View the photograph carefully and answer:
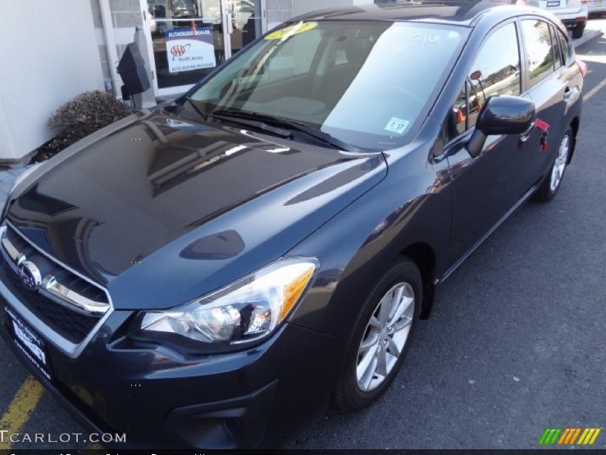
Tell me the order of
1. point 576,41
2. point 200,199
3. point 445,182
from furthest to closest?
1. point 576,41
2. point 445,182
3. point 200,199

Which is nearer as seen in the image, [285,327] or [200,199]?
[285,327]

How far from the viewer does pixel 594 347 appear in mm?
2793

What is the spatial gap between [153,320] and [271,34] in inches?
97.3

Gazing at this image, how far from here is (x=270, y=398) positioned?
5.39ft

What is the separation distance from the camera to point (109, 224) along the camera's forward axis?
1.86 m

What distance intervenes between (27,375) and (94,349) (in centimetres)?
117

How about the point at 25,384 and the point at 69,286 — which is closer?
the point at 69,286

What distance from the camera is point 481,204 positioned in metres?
2.82

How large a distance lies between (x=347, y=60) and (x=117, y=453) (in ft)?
7.56

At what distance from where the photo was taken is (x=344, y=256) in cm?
181

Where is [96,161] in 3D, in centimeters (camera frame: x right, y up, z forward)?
(-100, 32, 235)

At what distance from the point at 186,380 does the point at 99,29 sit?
20.8 ft

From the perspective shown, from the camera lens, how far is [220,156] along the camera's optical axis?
7.45ft

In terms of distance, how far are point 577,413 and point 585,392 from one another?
18 centimetres

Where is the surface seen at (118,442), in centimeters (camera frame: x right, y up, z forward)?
(-63, -74, 168)

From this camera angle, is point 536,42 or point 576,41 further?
point 576,41

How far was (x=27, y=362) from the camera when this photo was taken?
2.00 metres

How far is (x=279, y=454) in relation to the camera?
2.11m

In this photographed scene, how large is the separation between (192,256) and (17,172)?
4082 mm

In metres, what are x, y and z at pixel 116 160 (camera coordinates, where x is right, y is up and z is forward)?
(-0.90, 0.32, 2.34)

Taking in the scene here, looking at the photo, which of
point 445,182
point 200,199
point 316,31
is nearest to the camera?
point 200,199

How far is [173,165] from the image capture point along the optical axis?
87.8 inches
